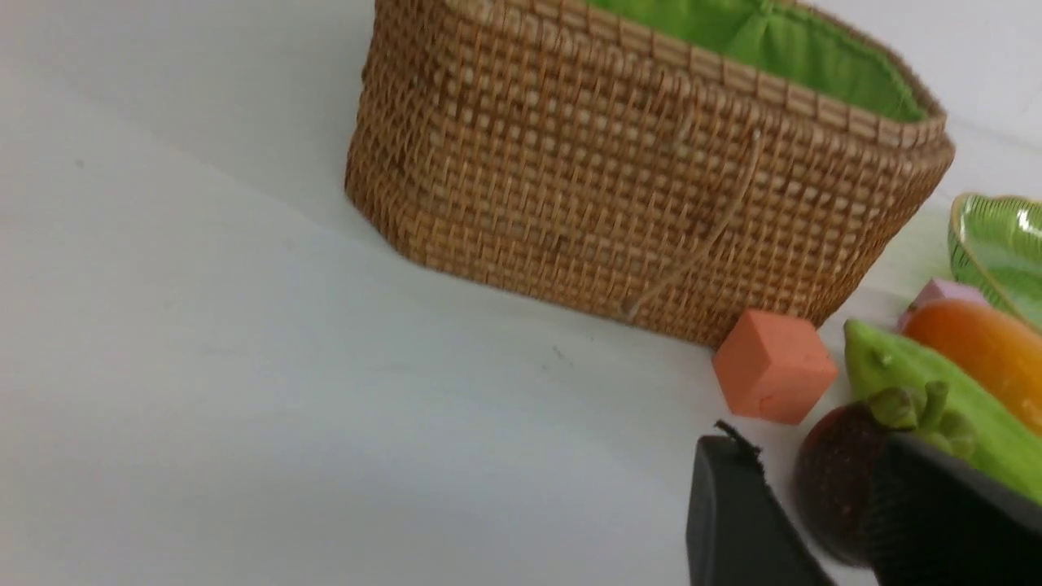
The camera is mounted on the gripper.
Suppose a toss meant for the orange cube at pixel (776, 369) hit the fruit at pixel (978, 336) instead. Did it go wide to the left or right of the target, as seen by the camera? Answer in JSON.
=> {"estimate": "right"}
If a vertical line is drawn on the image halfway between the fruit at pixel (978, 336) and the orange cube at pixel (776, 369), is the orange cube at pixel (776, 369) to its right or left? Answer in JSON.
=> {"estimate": "left"}
